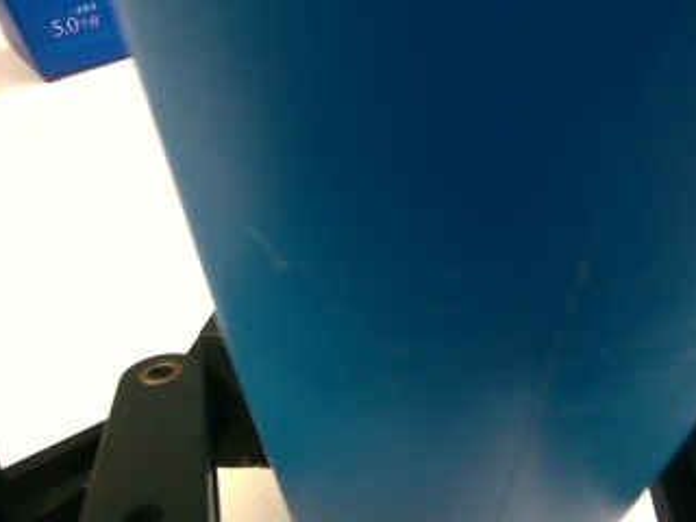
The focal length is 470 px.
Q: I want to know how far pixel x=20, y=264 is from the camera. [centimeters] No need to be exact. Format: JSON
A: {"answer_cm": 21}
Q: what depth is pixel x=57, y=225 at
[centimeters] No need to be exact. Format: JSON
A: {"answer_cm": 23}
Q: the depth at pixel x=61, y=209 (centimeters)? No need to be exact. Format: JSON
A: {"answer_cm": 23}
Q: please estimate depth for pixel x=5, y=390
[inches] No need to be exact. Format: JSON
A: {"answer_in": 6}
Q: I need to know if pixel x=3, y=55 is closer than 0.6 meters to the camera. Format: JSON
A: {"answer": true}
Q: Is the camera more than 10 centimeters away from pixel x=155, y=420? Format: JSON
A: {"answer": false}
